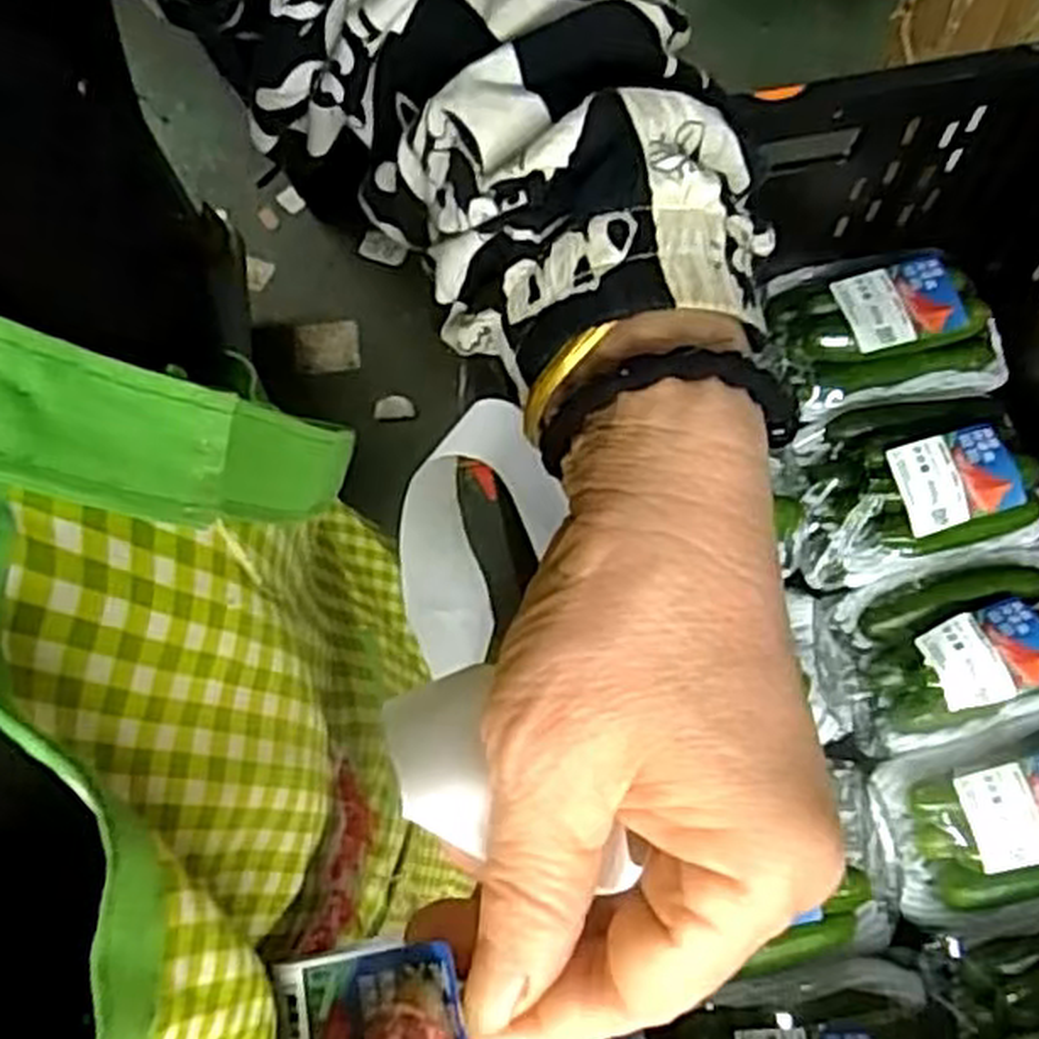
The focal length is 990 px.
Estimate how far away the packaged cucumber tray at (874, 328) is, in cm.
70.3
